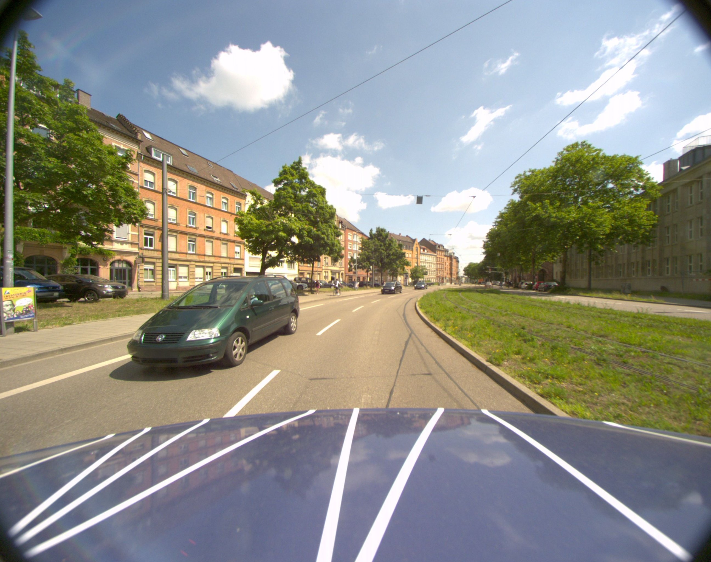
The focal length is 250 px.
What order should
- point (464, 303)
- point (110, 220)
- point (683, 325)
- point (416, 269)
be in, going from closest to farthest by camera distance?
point (683, 325)
point (110, 220)
point (464, 303)
point (416, 269)

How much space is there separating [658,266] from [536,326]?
3586cm

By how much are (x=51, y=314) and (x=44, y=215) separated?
13.8 ft

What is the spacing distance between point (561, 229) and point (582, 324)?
20.9 meters

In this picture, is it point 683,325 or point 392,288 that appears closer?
point 683,325

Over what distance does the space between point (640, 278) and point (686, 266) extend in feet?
22.2

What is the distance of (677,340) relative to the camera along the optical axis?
20.8 ft

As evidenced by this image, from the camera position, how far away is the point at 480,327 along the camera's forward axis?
747cm

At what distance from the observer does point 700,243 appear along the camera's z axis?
23.7 metres

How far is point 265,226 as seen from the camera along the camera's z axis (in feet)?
65.1

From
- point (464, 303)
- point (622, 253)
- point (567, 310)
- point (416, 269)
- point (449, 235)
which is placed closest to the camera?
point (567, 310)

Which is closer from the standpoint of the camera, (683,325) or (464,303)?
(683,325)

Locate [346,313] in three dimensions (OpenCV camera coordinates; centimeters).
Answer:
(-55, 156, 1319)

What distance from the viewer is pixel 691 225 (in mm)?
24977

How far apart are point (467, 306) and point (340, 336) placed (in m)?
8.97

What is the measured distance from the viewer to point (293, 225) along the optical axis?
64.7ft

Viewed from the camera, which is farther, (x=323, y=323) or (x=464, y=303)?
(x=464, y=303)

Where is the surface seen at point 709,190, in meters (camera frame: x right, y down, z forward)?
(32.20, -8.54, 22.78)

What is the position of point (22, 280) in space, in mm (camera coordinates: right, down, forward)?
(-17233, -178, 12849)

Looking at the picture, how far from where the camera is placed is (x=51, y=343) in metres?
6.36

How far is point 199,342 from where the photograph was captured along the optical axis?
418cm

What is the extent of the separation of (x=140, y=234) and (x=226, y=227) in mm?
10925

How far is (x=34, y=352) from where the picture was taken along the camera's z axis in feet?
18.7
